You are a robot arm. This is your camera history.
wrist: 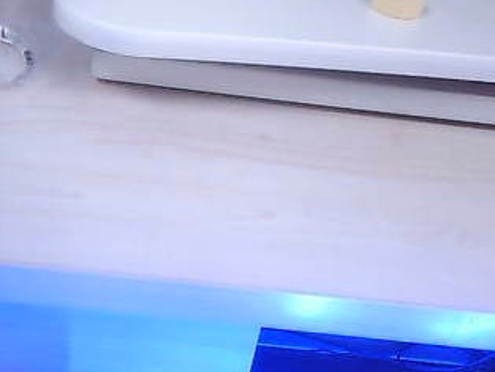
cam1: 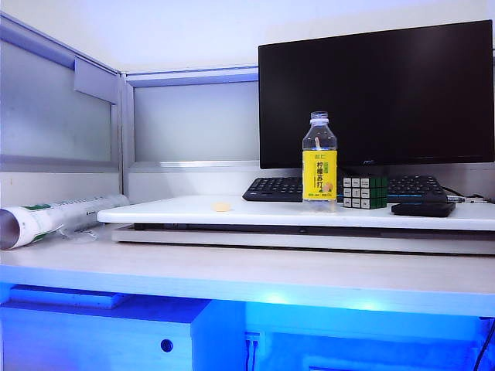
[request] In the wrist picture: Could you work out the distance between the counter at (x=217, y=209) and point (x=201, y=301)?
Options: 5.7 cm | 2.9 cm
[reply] 5.7 cm
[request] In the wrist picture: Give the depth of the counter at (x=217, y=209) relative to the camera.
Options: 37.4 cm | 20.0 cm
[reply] 37.4 cm
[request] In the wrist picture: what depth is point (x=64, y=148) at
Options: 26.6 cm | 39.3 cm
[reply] 39.3 cm
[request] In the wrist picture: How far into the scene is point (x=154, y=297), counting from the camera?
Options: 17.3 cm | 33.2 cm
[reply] 33.2 cm
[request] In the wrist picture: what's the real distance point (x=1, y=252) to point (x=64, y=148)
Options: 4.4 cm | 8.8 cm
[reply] 8.8 cm
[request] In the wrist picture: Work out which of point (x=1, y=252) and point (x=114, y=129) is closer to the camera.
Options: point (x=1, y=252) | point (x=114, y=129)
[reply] point (x=1, y=252)
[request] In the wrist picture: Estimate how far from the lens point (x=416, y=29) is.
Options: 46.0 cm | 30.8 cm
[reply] 46.0 cm
